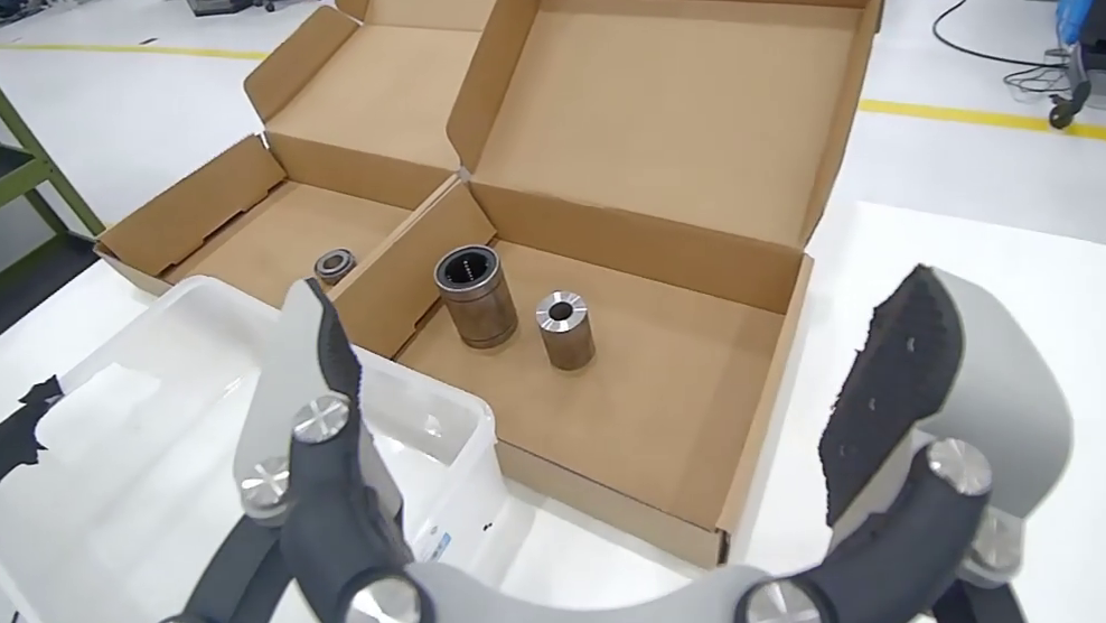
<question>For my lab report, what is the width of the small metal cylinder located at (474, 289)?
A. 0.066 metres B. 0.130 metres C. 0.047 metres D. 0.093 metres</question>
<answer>C.</answer>
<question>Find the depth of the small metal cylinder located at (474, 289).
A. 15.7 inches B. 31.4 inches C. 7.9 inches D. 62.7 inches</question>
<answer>A.</answer>
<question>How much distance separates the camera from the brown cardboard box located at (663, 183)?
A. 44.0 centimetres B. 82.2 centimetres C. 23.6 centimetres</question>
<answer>A.</answer>
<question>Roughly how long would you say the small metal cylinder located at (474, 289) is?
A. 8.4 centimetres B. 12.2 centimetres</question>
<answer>A.</answer>
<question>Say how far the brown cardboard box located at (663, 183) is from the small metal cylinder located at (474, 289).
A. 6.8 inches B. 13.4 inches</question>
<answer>A.</answer>
